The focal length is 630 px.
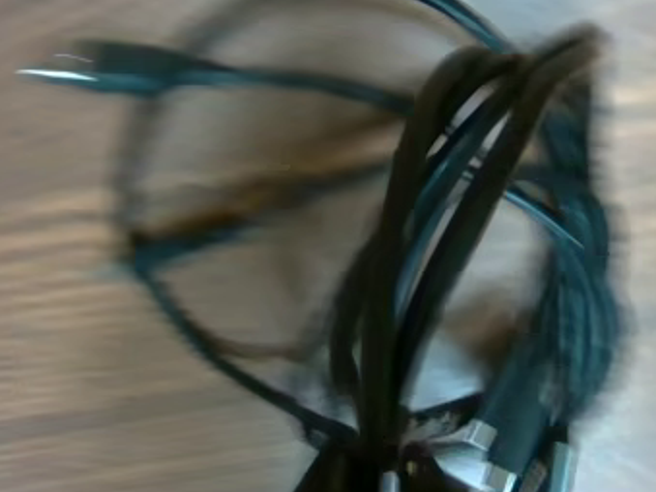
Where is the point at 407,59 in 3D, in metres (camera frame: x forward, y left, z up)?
(0.181, -0.023, 0.054)

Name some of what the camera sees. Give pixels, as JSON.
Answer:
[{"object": "cables", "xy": [403, 229]}]

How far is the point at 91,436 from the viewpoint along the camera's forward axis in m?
0.232

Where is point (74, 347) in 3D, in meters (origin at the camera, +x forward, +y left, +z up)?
(0.222, 0.086, -0.035)

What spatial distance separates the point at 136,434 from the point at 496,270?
0.140m

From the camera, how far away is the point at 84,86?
19.3cm

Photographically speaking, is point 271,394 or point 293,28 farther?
point 271,394

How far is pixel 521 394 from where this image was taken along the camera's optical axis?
20.6cm

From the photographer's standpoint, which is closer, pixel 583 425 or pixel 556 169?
pixel 556 169

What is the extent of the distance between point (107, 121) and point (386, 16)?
0.089 metres

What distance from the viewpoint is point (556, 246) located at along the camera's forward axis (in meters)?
0.191

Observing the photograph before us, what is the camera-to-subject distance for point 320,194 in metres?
0.196

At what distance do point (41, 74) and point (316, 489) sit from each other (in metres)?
0.165

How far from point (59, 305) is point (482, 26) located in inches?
6.37

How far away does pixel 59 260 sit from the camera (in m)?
0.212

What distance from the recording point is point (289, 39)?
183mm

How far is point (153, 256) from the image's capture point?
209 millimetres

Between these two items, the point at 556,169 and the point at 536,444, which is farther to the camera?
the point at 536,444
